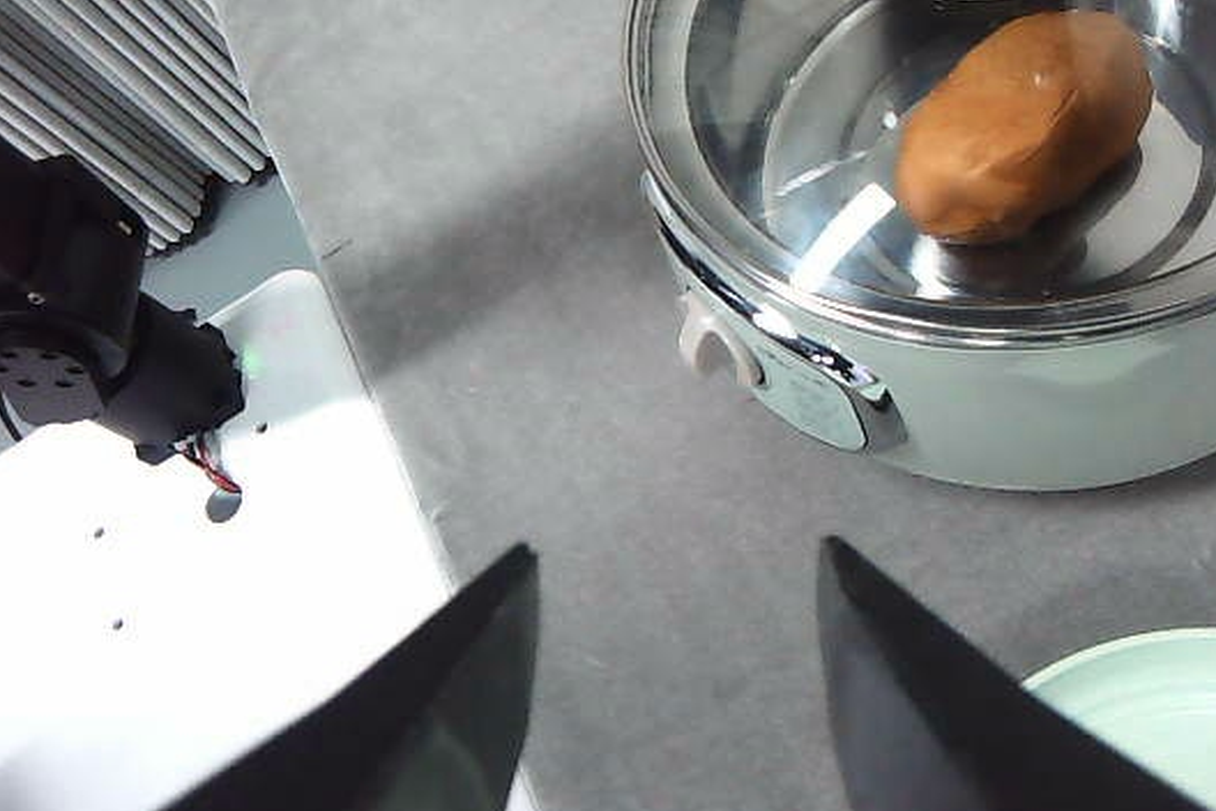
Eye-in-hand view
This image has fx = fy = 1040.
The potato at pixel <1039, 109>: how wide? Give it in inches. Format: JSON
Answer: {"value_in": 2.4}
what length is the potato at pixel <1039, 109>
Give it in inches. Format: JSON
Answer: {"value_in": 3.6}
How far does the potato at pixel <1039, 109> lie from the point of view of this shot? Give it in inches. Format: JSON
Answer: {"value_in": 12.8}
